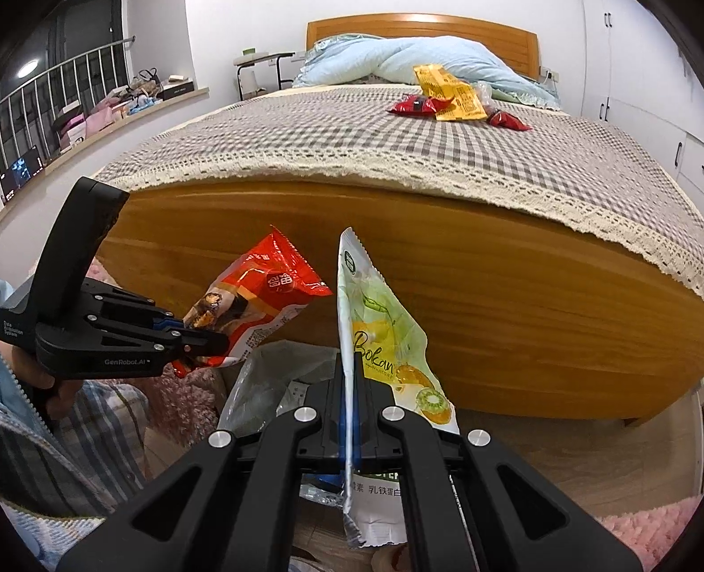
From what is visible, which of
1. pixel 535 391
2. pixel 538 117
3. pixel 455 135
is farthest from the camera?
pixel 538 117

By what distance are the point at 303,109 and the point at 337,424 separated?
0.497m

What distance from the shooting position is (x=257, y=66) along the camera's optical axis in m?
1.588

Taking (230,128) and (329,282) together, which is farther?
(230,128)

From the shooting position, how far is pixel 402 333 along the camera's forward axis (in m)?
0.152

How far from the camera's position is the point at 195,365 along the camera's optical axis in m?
0.174

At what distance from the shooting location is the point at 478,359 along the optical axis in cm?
29.6

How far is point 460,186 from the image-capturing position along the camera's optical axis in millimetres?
178

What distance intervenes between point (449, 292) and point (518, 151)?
0.176 metres

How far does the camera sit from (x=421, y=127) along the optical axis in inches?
10.32

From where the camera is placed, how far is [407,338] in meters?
0.154

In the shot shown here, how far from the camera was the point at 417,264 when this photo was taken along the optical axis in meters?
0.232

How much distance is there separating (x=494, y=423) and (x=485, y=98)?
1.847ft

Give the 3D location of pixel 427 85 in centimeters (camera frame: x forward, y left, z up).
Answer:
(37.7, -13.4, 35.6)

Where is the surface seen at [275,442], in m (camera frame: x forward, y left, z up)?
(0.065, 0.021, -0.043)

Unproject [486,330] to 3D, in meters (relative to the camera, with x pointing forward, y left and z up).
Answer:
(0.258, -0.139, -0.045)

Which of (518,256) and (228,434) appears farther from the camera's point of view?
(518,256)

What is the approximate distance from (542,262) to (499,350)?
13.1 centimetres

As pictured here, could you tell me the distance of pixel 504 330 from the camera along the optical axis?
0.816ft

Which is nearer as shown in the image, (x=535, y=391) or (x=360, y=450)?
(x=360, y=450)

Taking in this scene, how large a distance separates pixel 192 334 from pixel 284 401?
29.7cm

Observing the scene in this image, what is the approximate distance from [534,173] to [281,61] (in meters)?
2.290

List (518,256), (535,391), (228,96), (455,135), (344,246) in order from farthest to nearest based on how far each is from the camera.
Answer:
(228,96)
(535,391)
(455,135)
(518,256)
(344,246)
